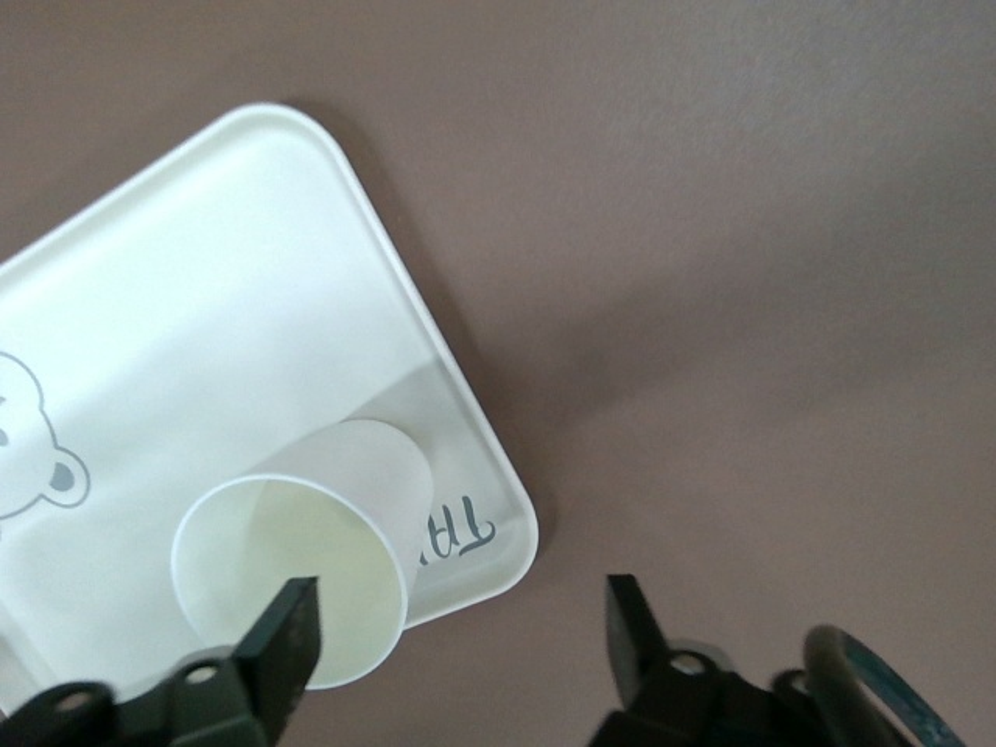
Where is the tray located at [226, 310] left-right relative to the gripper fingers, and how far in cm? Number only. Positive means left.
+10.5

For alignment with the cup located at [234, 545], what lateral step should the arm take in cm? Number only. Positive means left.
+8.6

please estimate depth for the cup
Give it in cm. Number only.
21.7

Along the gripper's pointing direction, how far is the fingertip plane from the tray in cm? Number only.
10.0

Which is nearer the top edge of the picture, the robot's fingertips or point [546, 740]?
the robot's fingertips

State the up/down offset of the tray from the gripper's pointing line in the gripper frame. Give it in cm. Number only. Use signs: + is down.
-7.6

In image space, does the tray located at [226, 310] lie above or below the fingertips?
above

